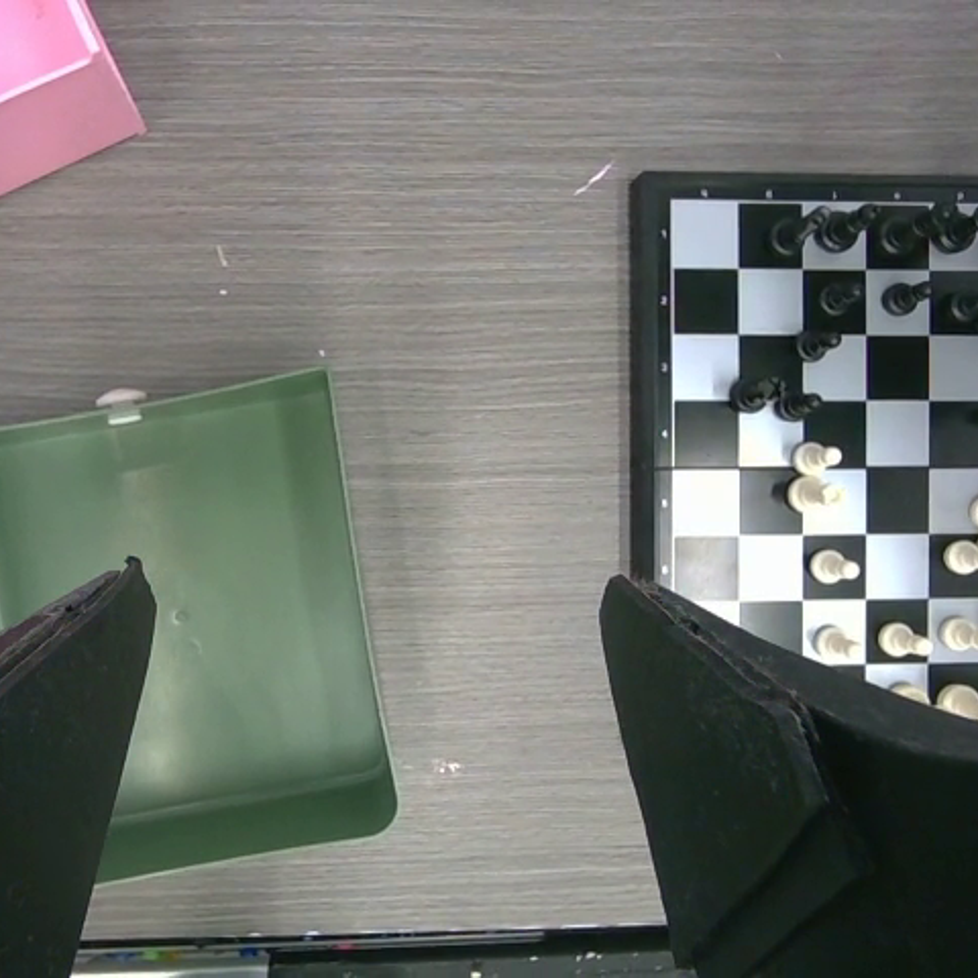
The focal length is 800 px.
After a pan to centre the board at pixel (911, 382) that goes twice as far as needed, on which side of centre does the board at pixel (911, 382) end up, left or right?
left
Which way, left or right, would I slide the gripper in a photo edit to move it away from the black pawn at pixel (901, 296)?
left
